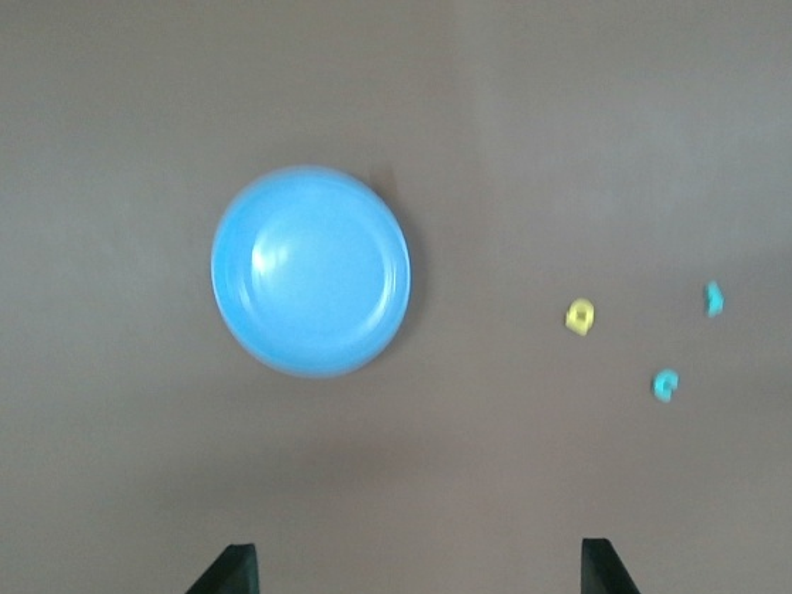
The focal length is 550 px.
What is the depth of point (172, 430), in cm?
59.7
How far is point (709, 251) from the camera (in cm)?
54.8
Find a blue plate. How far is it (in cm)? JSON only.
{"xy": [309, 255], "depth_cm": 55.7}
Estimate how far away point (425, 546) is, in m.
0.608
